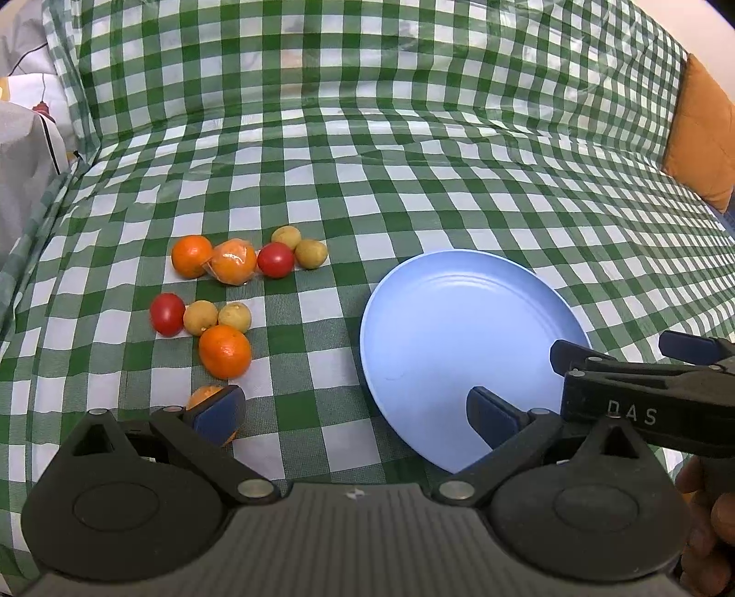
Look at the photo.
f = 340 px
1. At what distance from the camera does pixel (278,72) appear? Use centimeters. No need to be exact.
42 cm
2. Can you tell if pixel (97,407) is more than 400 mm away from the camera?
no
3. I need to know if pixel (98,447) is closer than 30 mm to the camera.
no
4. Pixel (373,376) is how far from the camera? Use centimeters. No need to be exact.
22 cm
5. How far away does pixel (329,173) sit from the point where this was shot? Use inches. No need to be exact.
15 in
